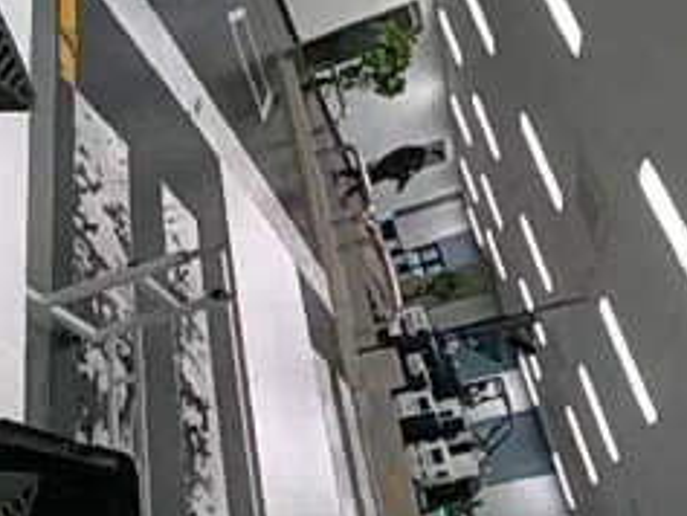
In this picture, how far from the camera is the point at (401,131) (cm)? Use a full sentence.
The point at (401,131) is at a depth of 1033.3 centimeters.

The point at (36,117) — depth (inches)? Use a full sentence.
The point at (36,117) has a depth from the camera of 83.9 inches.

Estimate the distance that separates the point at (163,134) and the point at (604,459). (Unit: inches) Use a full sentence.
The Euclidean distance from the point at (163,134) to the point at (604,459) measures 288.8 inches.

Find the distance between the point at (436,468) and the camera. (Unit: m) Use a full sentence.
The point at (436,468) is at a depth of 9.031 meters.

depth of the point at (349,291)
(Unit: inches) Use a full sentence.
From the lens, the point at (349,291) is about 304.4 inches away.

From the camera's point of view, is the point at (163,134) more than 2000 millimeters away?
Yes

